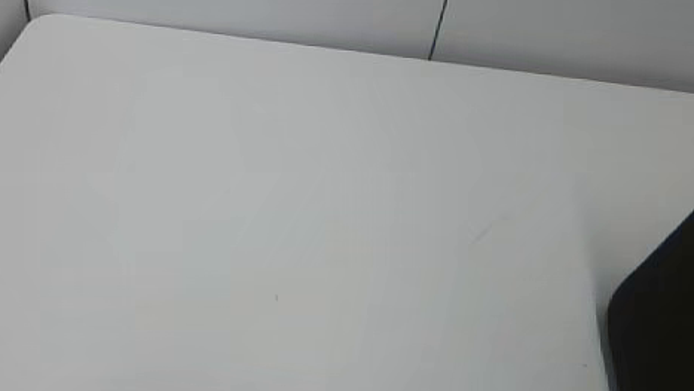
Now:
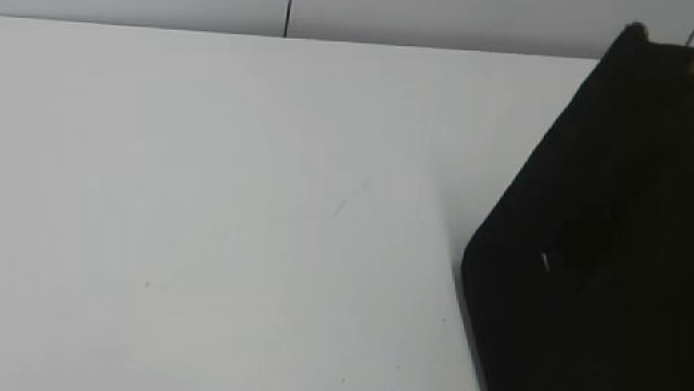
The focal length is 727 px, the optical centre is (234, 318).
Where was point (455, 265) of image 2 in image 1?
[600, 311]
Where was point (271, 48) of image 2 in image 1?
[414, 71]
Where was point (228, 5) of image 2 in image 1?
[374, 25]
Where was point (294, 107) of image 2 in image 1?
[435, 132]
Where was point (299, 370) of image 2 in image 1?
out of view
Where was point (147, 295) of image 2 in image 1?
[277, 309]
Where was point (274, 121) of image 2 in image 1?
[413, 144]
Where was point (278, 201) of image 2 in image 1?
[414, 226]
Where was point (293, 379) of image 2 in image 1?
out of view
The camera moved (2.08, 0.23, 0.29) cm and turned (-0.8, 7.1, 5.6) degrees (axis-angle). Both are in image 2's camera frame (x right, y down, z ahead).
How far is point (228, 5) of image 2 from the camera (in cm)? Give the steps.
Match in image 1: (374, 25)
Lens distortion: small
Corrected for the turn = (374, 25) rotated by (0.8, -7.1, -5.6) degrees = (254, 9)
Shift in x = 254 - 228 = 26 px
Pixels from centre = 254 - 234 = 20 px
Depth = (focal length * move right - pixels from centre * move ahead) / shift = (727 * 2.08 - 20 * 0.29) / 26 = (1512.16 - 5.8) / 26 = 1506.36 / 26 = 57.9 cm
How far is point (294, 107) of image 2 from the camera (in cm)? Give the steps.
Match in image 1: (435, 132)
Lens distortion: small
Corrected for the turn = (435, 132) rotated by (0.8, -7.1, -5.6) degrees = (322, 112)
Shift in x = 322 - 294 = 28 px
Pixels from centre = 322 - 234 = 88 px
Depth = (focal length * move right - pixels from centre * move ahead) / shift = (727 * 2.08 - 88 * 0.29) / 28 = (1512.16 - 25.52) / 28 = 1486.64 / 28 = 53.1 cm
